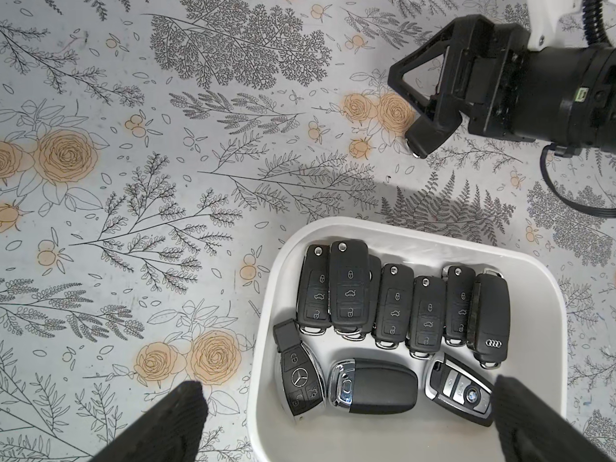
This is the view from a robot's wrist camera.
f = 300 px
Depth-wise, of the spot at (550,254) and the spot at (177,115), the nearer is the spot at (177,115).
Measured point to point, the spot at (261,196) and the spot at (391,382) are 187mm apart.
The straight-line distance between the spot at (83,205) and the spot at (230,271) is 117mm.
